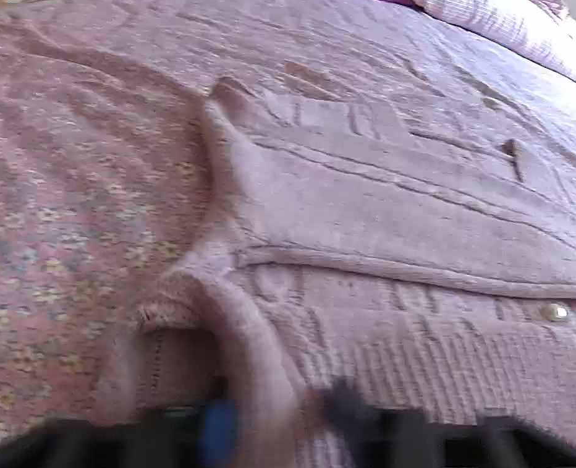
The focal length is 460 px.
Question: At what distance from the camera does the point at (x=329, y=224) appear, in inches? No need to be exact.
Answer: That's 9 in.

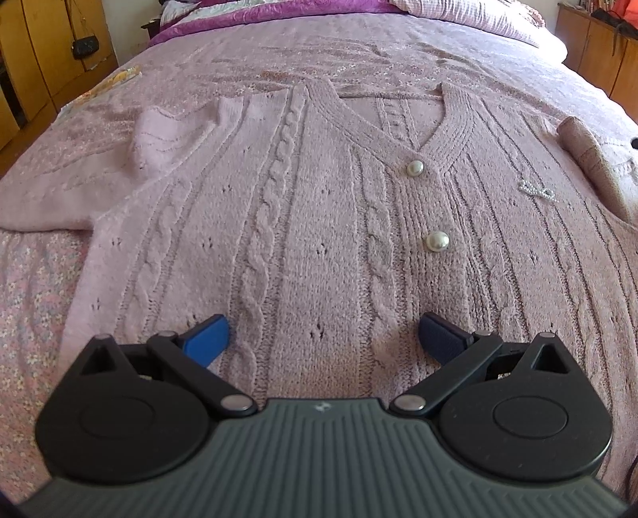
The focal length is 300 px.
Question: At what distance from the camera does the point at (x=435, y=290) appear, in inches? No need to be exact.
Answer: That's 6 in.

